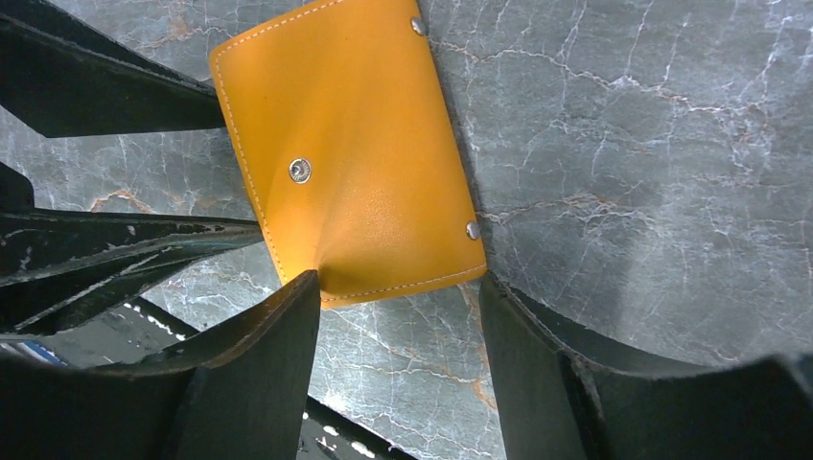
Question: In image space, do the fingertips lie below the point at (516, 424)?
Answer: No.

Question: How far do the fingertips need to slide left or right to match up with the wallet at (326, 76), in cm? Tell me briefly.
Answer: Best guess: 2.5 cm left.

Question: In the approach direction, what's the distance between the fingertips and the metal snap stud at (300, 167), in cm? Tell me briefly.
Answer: Still 2.9 cm.

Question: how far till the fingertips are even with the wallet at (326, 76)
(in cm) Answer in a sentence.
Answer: That'd be 4.8 cm.

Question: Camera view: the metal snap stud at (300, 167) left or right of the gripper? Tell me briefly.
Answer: The metal snap stud at (300, 167)? left.

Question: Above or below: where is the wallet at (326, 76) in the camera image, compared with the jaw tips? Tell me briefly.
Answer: In the camera image, the wallet at (326, 76) is above the jaw tips.

